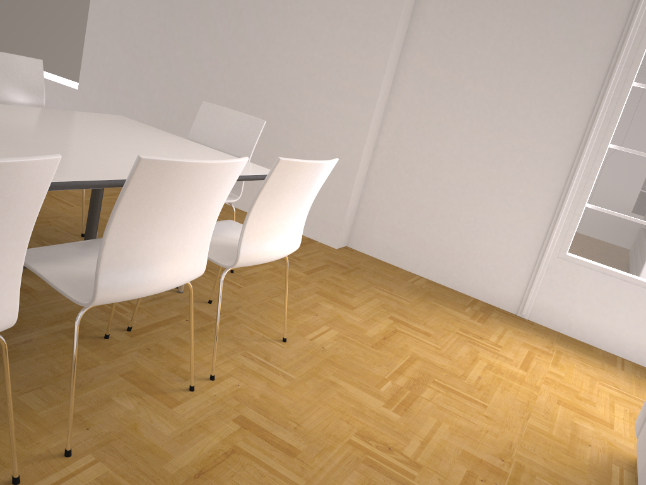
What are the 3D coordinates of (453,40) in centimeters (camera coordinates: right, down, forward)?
(94, -136, 402)

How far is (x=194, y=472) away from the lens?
1.72m

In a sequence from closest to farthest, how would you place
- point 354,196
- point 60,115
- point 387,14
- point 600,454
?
point 600,454 → point 60,115 → point 387,14 → point 354,196

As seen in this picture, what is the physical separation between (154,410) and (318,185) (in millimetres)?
1097

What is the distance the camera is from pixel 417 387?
2606 millimetres

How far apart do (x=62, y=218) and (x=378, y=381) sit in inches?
89.4

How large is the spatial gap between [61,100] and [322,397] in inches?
191

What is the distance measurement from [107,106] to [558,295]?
4403mm

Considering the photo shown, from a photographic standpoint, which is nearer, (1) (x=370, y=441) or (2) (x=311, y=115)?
(1) (x=370, y=441)

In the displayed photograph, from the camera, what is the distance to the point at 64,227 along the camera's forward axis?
11.1 ft

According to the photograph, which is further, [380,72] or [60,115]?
[380,72]

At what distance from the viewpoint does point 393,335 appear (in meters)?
3.11

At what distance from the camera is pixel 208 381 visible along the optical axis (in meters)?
2.21

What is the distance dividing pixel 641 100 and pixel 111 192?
12.4ft

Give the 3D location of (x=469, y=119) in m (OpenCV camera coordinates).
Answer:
(1.06, -0.80, 4.03)

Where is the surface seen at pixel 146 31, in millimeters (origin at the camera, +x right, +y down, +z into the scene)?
(-1621, -1832, 5143)

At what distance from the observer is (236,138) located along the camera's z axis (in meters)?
3.28

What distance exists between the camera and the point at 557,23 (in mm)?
3691

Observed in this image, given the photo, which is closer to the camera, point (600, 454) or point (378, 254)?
point (600, 454)

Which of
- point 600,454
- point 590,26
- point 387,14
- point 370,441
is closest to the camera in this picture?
point 370,441

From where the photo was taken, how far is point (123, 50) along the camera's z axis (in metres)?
5.31

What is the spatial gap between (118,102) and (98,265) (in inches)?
169

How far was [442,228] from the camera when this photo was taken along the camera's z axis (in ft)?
13.8
